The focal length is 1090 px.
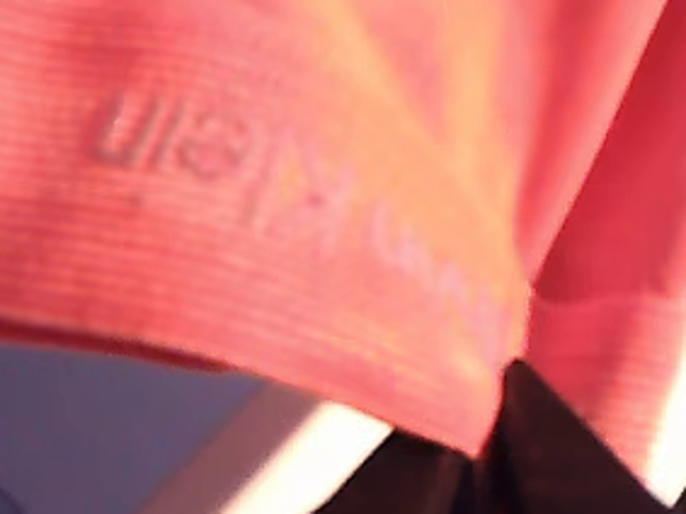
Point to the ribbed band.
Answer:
(144, 144)

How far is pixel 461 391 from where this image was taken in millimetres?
111

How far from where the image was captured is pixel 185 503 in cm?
23.0

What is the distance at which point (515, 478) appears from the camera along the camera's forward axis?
10.7 centimetres

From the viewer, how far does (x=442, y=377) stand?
11.0 cm

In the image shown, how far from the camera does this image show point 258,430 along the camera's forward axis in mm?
237

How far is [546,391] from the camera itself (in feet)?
0.396

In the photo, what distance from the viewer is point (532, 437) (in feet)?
0.357

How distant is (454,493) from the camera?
4.11 inches
